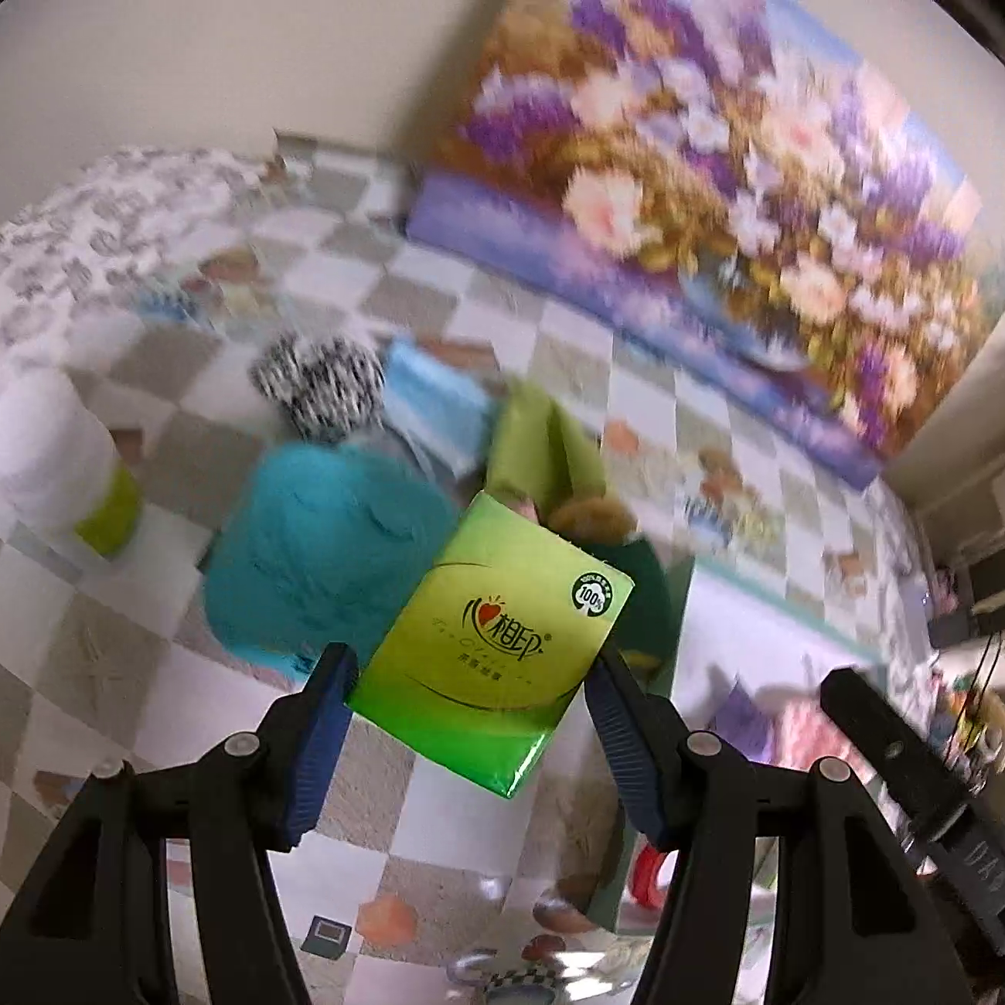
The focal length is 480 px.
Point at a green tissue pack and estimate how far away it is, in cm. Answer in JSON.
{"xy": [475, 675], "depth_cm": 10.7}
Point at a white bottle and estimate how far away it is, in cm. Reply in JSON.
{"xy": [67, 500], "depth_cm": 14.2}
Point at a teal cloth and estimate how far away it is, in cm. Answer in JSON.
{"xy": [329, 542], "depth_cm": 15.3}
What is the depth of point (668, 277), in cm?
34.6
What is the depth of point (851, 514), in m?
0.42
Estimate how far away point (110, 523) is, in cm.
17.4
